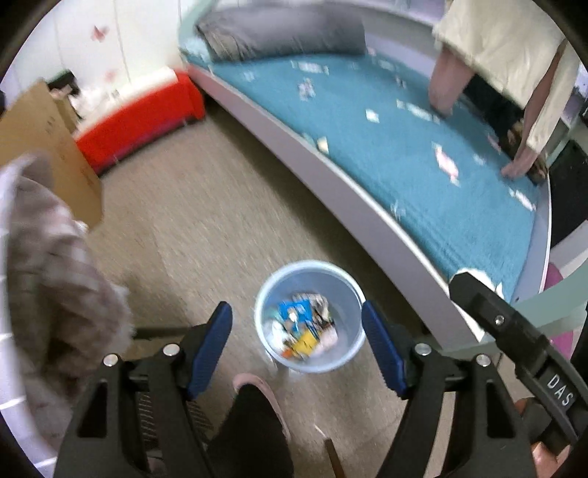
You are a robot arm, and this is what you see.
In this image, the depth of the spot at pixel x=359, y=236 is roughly 53 centimeters.
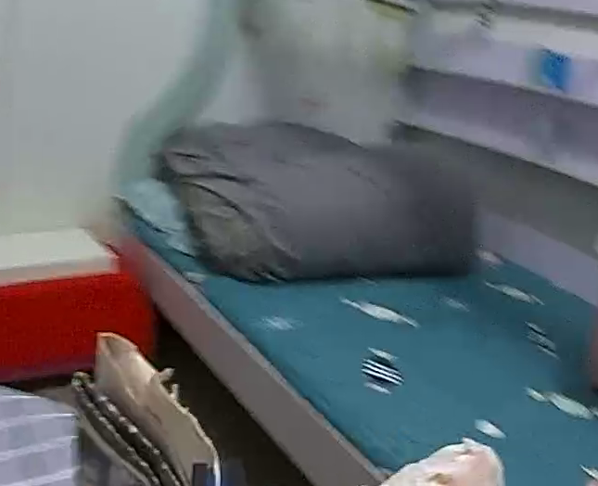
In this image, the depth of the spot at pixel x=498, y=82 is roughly 189 centimeters.
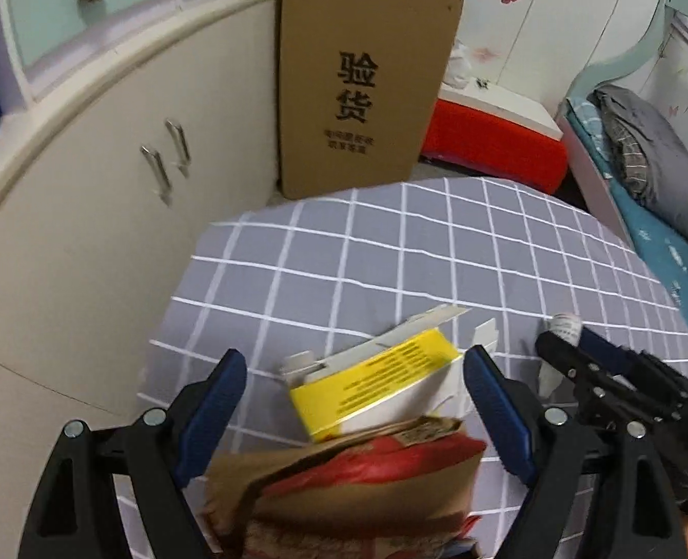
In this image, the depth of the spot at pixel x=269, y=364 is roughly 17 centimeters.
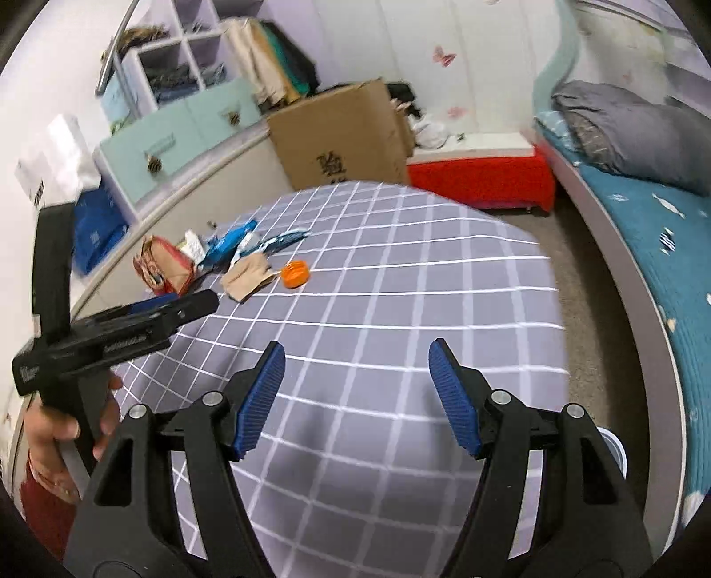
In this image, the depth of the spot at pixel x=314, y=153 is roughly 101 centimeters.
